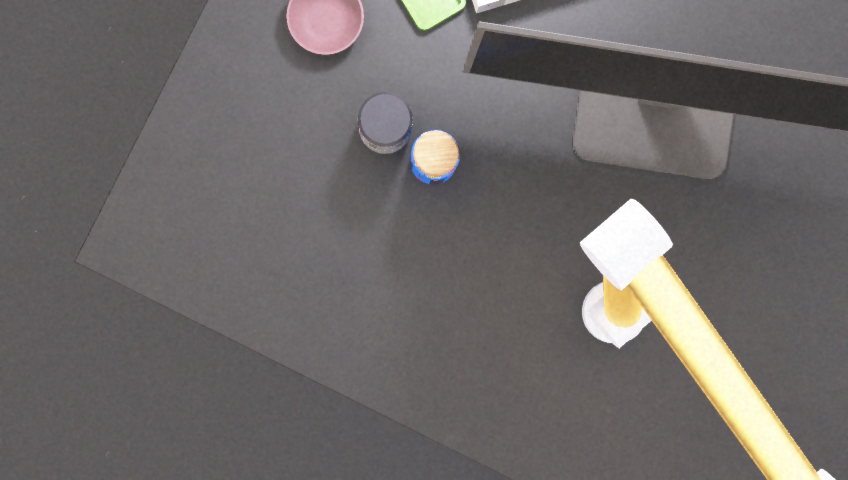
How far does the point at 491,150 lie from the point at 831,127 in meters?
0.465

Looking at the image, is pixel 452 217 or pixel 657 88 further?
pixel 452 217

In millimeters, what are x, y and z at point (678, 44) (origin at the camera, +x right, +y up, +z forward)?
(361, 277, 2256)

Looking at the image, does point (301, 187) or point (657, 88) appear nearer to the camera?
point (657, 88)

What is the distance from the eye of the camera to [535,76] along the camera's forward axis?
207.5cm

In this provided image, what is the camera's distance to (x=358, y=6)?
7.287 feet

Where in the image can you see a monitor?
[660, 95]

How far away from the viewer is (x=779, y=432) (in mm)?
1778

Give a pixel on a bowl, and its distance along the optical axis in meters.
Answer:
[325, 24], 2.241 meters

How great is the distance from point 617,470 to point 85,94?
1.252m

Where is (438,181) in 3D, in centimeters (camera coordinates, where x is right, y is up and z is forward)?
(2.0, 8.0, 218.7)

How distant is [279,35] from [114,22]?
2.478 feet

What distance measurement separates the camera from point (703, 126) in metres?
2.242

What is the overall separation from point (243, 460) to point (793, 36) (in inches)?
49.33

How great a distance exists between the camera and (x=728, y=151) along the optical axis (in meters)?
2.243

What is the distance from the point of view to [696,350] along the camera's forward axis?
1.721 meters

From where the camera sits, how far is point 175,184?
2.231 m

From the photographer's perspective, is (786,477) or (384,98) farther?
(384,98)

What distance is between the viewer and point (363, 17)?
2.215 metres
